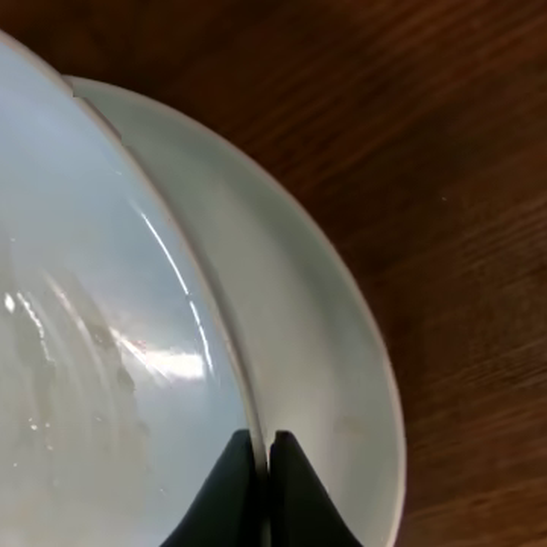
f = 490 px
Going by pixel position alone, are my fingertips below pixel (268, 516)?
No.
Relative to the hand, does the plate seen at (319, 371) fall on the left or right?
Right.
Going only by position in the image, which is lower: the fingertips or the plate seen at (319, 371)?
The fingertips.
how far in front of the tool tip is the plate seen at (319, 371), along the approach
4.3 cm.
